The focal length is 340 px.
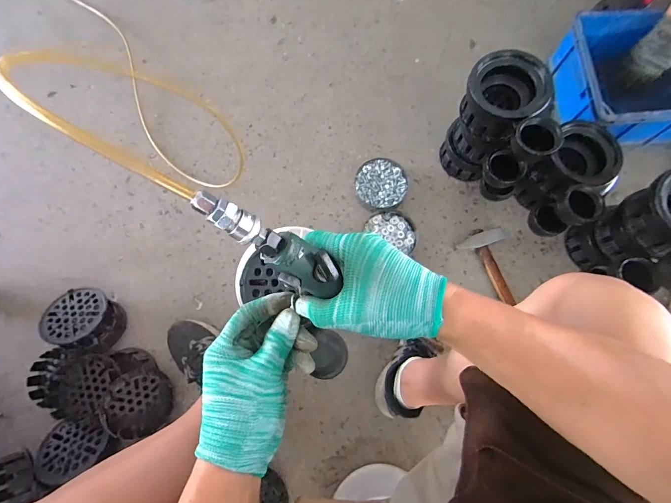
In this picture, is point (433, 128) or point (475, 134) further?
point (433, 128)

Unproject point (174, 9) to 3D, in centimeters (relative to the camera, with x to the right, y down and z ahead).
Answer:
(-48.4, -72.7, 99.2)

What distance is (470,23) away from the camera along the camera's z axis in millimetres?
931

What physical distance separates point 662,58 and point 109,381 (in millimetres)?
1422

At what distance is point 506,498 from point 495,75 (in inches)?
26.77

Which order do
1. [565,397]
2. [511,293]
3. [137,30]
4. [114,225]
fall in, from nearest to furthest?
[565,397] < [511,293] < [114,225] < [137,30]

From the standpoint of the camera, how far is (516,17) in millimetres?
900

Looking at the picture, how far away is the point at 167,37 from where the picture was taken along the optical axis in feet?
3.174

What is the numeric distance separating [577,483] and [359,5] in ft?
3.803

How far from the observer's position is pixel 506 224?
0.821 metres

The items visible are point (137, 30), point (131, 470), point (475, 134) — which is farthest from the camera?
point (137, 30)

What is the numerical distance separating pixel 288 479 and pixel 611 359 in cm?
67.0

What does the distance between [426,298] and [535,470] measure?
217 mm

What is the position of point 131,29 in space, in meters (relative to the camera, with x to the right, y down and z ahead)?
(-0.594, -0.648, 0.963)

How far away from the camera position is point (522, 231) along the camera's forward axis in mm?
815

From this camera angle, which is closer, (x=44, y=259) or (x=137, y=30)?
(x=44, y=259)

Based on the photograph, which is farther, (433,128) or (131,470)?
(433,128)

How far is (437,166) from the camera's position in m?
0.860

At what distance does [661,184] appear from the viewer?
0.560m

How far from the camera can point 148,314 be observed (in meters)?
0.796

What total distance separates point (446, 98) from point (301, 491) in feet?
3.302

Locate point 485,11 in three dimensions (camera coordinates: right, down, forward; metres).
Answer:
(0.419, -0.673, 0.931)

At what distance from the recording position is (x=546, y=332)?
0.260 metres
